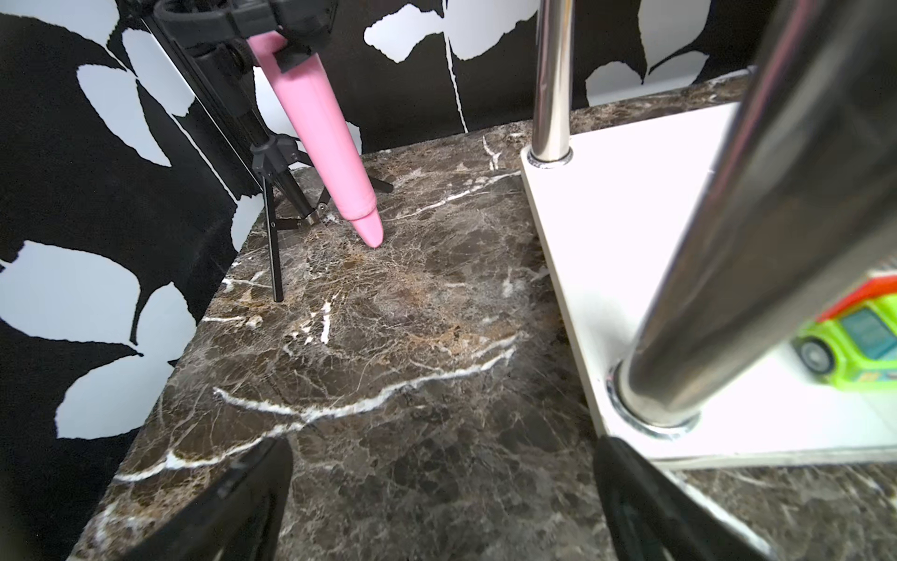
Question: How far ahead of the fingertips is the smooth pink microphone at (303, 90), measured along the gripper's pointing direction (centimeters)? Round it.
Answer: 15 cm

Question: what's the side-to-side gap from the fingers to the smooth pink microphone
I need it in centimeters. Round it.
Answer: Left: 8 cm

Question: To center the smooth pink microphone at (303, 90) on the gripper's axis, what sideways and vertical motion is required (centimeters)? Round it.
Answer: Left: 8 cm; up: 9 cm

